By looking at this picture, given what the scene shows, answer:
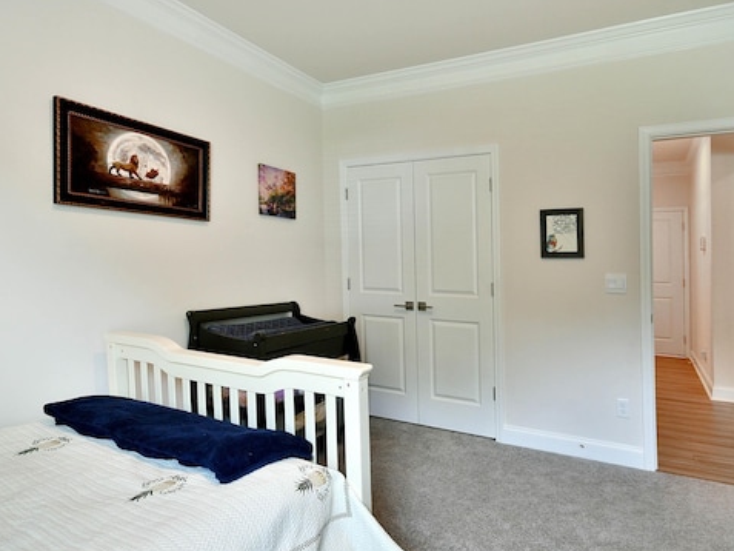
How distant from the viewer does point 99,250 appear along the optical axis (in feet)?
6.82

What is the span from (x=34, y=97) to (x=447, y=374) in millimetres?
2795

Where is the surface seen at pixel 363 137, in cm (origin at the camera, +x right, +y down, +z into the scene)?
(-2, -107, 348)

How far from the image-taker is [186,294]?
248 cm

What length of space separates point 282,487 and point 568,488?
1.88 meters

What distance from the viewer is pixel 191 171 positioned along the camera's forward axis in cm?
248

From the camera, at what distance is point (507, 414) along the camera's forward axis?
3036 millimetres

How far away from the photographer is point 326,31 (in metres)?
2.64

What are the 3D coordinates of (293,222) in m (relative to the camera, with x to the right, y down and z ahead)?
(-0.53, -0.39, 3.29)

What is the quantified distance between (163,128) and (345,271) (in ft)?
5.62

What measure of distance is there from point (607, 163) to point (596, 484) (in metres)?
1.86

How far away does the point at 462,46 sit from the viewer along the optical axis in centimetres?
284

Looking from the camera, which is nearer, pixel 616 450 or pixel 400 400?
pixel 616 450

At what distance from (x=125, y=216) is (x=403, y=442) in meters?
2.19

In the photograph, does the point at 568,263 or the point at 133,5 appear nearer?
the point at 133,5

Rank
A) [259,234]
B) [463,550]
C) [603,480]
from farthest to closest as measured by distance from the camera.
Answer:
[259,234]
[603,480]
[463,550]

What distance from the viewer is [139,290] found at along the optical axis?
88.5 inches

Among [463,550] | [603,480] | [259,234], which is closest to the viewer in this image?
[463,550]

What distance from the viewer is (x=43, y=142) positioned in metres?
1.88

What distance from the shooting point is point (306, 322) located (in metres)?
3.10

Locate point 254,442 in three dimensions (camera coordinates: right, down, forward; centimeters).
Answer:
(-34, 50, 137)

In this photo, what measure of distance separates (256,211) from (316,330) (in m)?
0.91
